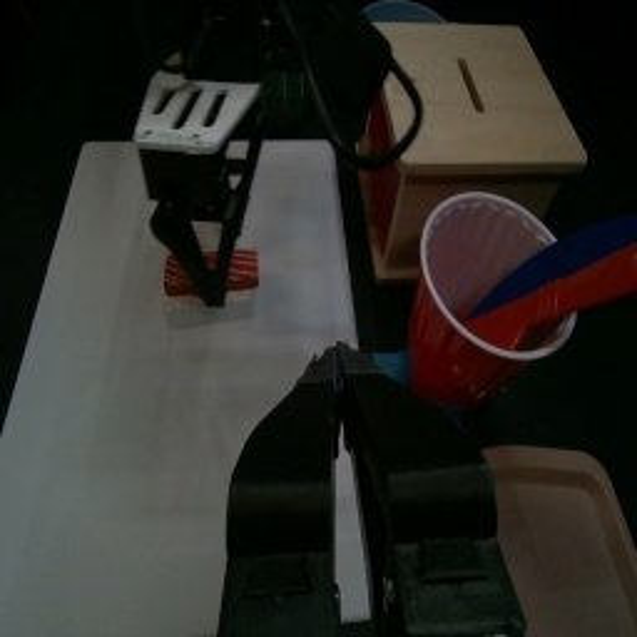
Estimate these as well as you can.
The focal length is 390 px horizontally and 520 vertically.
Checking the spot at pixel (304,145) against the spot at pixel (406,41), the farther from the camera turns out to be the spot at pixel (304,145).
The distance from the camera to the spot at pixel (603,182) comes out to 18 inches.
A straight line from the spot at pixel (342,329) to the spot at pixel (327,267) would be 2 inches long.
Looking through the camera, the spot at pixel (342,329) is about 13 inches away.
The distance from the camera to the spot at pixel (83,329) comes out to 13 inches.
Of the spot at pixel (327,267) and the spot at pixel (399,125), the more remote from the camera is the spot at pixel (327,267).
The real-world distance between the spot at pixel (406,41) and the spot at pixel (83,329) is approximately 13 inches.
